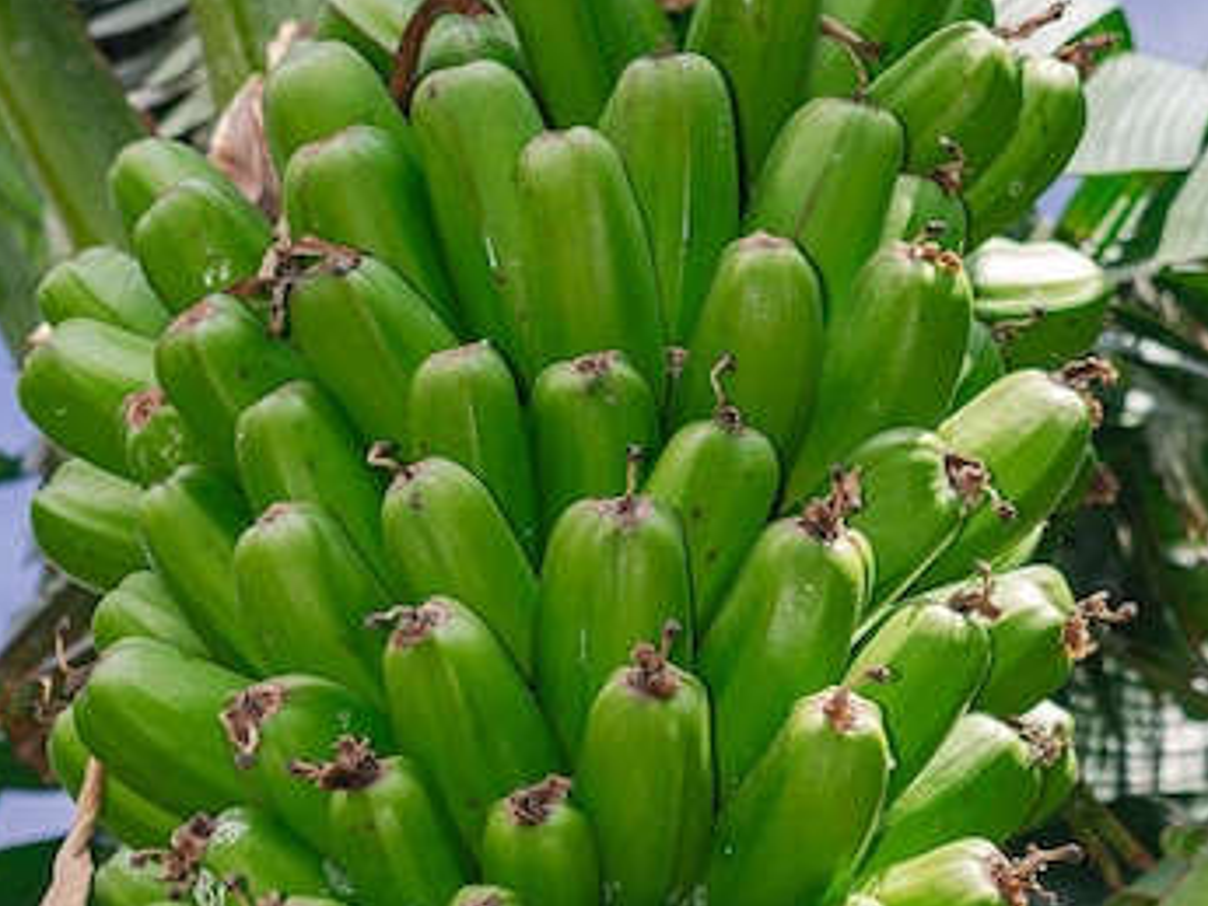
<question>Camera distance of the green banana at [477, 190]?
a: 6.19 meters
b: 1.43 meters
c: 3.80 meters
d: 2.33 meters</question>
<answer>b</answer>
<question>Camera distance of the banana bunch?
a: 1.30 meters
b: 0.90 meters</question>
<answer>a</answer>
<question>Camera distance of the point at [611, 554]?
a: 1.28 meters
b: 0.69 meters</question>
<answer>a</answer>
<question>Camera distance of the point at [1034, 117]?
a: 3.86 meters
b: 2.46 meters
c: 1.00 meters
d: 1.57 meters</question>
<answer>d</answer>
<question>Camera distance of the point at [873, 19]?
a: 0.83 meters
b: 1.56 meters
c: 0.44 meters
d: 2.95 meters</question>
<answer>b</answer>
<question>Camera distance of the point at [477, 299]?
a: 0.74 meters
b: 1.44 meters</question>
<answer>b</answer>
